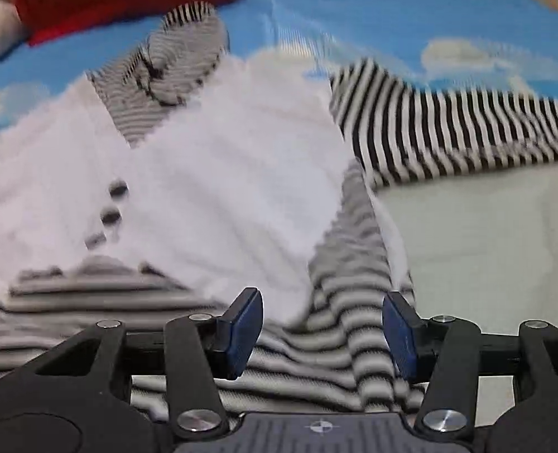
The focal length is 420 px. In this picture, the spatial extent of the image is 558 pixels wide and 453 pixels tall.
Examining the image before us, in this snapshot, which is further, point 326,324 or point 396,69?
point 396,69

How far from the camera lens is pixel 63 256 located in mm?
338

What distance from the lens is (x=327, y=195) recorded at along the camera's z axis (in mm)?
366

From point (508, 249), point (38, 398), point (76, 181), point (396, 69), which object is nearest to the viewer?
point (38, 398)

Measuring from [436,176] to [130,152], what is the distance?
332 millimetres

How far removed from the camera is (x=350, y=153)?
40.9 cm

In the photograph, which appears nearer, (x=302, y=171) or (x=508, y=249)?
(x=508, y=249)

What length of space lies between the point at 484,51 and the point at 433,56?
0.106m

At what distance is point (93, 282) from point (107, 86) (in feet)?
1.295

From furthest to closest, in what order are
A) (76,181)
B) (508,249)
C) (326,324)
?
1. (76,181)
2. (508,249)
3. (326,324)

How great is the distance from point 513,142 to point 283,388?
1.195 feet

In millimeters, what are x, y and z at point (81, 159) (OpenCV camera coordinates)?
(-241, -78, 460)

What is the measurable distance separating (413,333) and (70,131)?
54.4 cm

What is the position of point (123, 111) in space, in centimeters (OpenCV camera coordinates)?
(-21.2, -15.2, 52.1)

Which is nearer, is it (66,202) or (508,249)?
(508,249)

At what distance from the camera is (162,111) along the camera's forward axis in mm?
505

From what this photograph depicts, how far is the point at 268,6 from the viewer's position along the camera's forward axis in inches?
32.77

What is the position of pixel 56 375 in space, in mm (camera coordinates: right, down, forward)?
(-46, 31, 73)

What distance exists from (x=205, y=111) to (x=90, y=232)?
216mm

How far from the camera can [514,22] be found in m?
0.708

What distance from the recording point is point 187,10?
73.6 cm

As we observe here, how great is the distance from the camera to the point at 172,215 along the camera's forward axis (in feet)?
1.218

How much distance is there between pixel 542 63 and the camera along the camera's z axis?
1.874 ft
